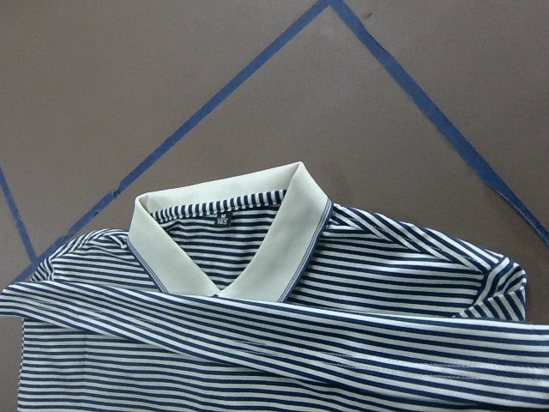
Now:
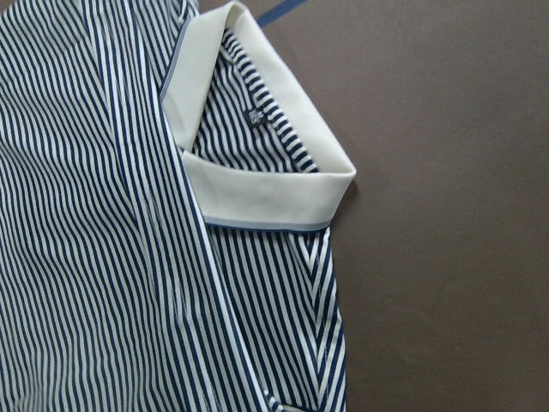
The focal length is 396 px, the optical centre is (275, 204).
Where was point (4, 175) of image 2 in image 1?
out of view
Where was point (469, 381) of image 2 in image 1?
out of view
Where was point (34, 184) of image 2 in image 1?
out of view
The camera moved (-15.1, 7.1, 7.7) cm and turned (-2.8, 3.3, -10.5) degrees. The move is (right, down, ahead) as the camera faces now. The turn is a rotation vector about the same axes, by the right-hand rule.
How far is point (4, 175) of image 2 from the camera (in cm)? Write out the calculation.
In image 1: out of view, so can't triangulate
Depth ≈ 35.7 cm
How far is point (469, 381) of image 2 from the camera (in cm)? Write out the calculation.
In image 1: out of view, so can't triangulate
Depth ≈ 22.6 cm
